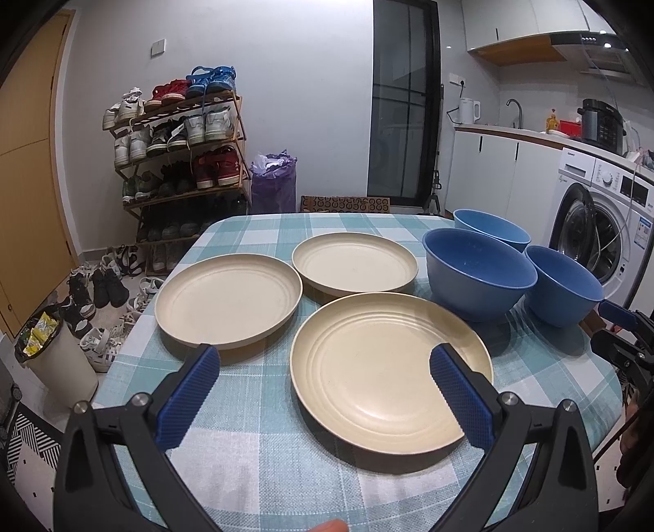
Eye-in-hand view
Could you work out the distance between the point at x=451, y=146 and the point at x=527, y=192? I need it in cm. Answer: 94.7
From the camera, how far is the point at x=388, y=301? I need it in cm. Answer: 29.6
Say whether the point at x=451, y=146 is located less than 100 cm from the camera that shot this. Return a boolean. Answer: False
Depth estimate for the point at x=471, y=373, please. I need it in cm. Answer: 7.9
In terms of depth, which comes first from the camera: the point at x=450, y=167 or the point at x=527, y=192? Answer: point at x=527, y=192
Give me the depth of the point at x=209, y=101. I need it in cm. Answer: 85.5
